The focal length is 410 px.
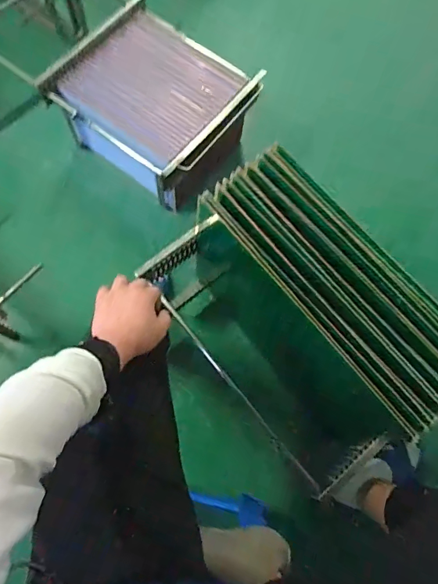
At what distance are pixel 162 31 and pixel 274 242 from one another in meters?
0.754

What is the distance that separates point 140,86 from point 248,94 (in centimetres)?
29.9

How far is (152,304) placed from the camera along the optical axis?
58.2 cm

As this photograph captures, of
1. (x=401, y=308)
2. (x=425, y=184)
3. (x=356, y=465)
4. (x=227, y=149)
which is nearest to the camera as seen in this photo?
(x=401, y=308)

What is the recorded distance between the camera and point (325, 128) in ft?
6.795

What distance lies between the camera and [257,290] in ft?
3.660

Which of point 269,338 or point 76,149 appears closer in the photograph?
point 269,338

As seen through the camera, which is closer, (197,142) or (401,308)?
(401,308)

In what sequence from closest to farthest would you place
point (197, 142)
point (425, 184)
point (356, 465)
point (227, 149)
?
point (356, 465), point (197, 142), point (227, 149), point (425, 184)

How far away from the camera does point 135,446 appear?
508mm

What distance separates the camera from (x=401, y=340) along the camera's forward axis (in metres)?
0.727

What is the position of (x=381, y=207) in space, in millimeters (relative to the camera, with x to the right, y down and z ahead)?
(720, -372, 1826)

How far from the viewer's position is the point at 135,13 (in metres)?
1.157

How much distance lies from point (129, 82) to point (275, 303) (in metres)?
0.720

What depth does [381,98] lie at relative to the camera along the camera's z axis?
1.830 meters

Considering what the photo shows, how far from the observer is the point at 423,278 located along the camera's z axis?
180.1 cm

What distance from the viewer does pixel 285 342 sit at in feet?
3.536

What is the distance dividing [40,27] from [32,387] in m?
1.339

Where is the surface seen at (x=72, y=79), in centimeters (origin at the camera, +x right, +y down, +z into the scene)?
(-39.2, -56.8, 109.7)

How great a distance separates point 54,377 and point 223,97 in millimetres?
962

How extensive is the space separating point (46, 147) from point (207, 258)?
661 millimetres

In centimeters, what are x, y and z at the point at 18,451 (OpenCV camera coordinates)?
(-15.4, 12.3, 31.3)

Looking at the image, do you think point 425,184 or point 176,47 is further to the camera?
point 425,184
